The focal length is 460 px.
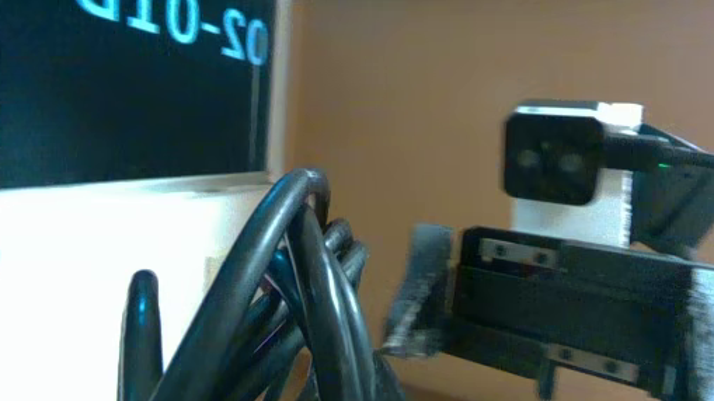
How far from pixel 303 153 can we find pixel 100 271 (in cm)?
48.3

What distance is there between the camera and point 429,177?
870 mm

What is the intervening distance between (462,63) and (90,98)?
58.9 cm

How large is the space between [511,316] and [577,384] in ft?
2.338

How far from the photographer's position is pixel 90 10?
1.978 feet

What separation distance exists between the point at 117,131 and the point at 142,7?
186mm

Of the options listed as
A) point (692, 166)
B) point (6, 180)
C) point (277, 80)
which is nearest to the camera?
point (692, 166)

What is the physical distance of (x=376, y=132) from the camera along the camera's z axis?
2.976ft

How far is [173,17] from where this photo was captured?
73.2cm

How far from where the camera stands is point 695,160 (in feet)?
0.758

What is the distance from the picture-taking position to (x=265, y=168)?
1.030 metres

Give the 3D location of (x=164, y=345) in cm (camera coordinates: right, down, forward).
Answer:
(-31.3, 23.6, 73.3)

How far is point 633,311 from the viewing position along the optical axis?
0.196m

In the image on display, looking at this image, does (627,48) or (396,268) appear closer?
(627,48)

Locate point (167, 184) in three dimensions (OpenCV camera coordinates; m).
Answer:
(-0.312, -0.026, 0.754)

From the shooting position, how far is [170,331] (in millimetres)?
746

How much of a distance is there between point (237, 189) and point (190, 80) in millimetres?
217

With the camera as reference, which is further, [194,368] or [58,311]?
[58,311]

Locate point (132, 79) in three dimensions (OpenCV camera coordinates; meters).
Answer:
(-0.330, -0.178, 0.677)

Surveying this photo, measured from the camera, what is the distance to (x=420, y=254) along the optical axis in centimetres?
21.0

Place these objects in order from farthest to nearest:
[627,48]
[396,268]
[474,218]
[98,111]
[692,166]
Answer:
[396,268] → [474,218] → [627,48] → [98,111] → [692,166]

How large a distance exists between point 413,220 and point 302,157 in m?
0.281

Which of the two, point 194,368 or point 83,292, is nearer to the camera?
point 194,368
